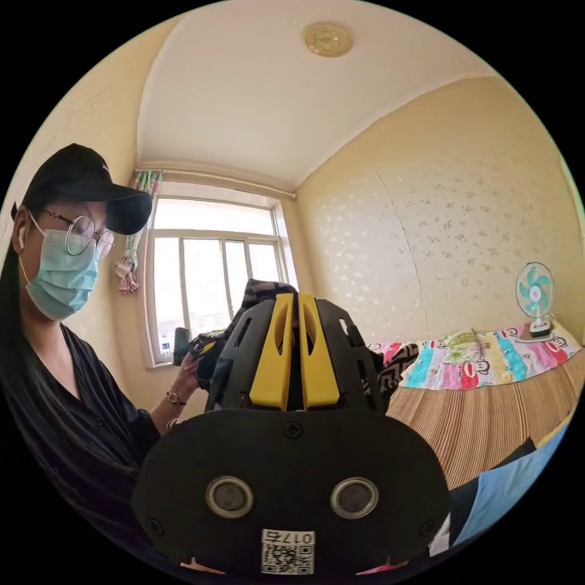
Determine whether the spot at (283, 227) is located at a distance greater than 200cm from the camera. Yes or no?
yes
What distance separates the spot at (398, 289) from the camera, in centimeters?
155.7cm
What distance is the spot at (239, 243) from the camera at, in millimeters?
2309mm
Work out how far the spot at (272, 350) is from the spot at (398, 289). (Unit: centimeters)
183.4cm
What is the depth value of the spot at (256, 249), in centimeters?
246.1cm
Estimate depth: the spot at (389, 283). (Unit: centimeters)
162.7cm
